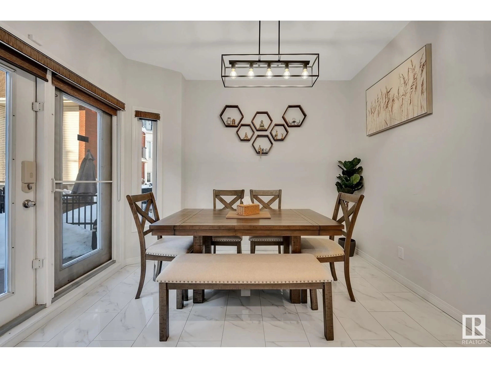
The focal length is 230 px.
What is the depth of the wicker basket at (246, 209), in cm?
207.6
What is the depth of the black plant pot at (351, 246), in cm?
315.4
